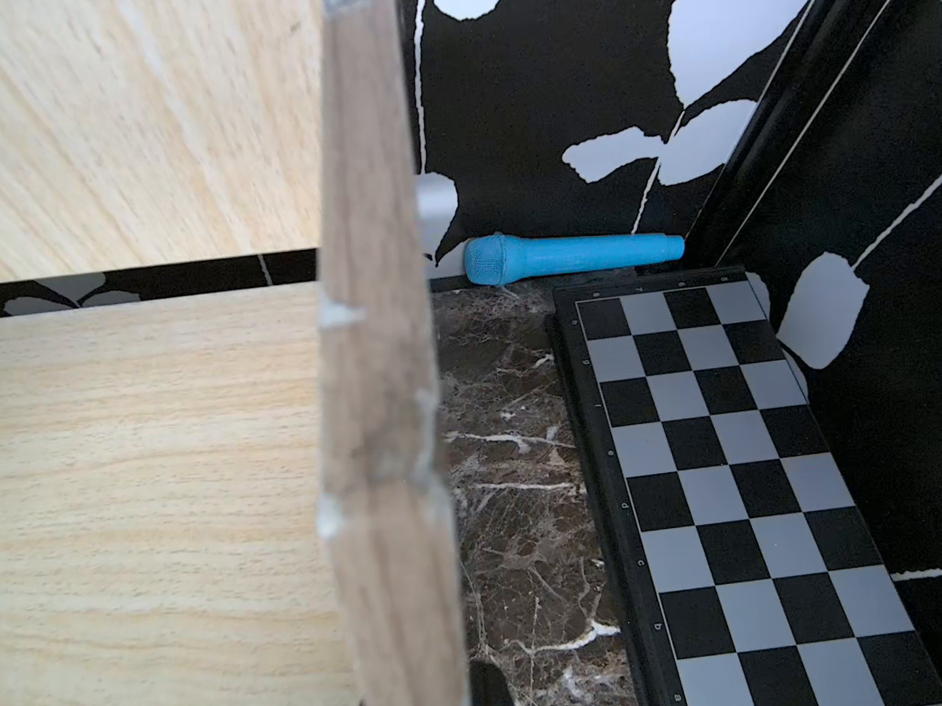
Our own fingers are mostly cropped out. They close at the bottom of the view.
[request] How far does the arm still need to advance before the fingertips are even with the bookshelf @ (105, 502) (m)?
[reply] 0.067 metres
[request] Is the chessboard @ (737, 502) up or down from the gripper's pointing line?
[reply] Down
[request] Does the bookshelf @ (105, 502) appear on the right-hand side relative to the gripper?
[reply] No
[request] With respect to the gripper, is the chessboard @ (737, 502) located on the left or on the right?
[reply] Right
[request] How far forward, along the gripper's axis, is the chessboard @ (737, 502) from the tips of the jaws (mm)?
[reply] 229 millimetres
